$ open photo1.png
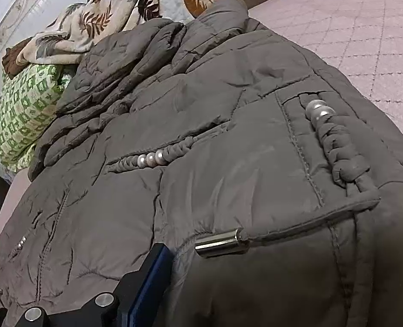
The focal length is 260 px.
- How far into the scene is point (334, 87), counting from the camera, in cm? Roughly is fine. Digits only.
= 12
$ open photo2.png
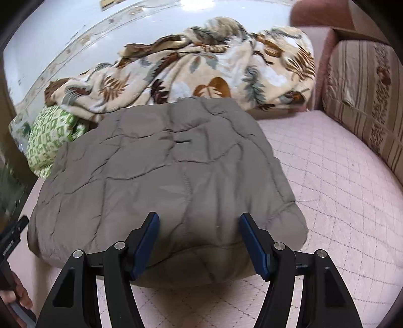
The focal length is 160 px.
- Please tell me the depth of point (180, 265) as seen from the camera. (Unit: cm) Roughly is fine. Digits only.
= 12
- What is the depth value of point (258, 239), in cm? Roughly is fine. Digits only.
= 8
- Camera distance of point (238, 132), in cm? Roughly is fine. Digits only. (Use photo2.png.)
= 20
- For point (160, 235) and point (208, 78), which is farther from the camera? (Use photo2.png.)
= point (208, 78)
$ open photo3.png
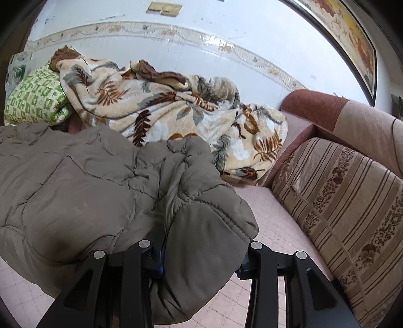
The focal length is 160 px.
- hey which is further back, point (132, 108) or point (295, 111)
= point (295, 111)
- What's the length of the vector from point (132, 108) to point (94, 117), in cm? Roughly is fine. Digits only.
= 13
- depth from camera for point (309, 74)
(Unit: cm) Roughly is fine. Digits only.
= 67
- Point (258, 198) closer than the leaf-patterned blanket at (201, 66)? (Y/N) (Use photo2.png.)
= Y
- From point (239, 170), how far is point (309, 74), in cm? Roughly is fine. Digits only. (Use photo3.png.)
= 90
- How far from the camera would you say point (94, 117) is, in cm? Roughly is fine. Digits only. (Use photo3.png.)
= 38
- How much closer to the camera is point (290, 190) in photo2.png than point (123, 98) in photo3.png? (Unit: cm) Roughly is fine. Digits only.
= 31
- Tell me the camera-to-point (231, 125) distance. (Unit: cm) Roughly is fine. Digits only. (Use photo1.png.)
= 15
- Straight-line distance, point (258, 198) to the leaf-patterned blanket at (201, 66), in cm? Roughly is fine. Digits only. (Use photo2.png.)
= 40
